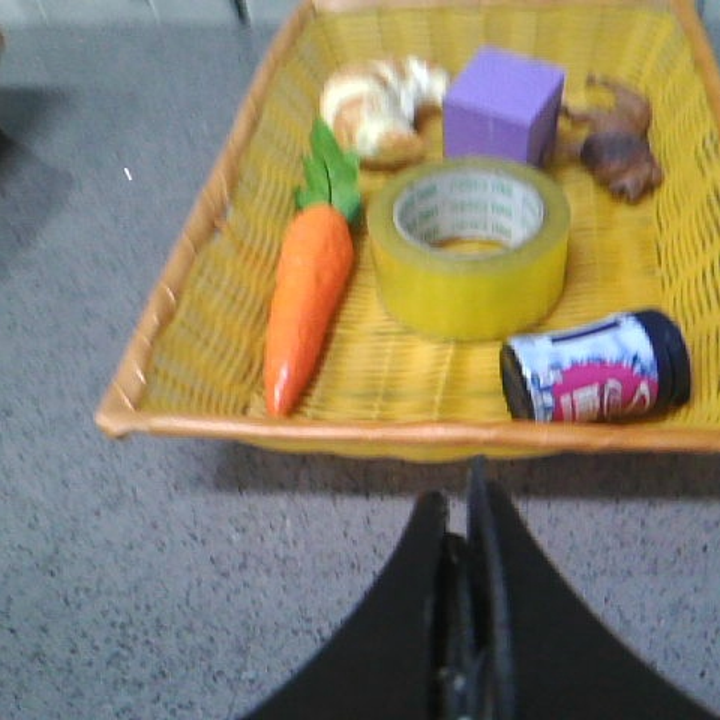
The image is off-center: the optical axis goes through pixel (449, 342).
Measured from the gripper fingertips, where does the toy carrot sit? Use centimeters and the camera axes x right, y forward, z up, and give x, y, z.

(-7.6, 28.6, 7.6)

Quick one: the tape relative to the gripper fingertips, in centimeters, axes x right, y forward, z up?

(2.8, 31.6, 11.2)

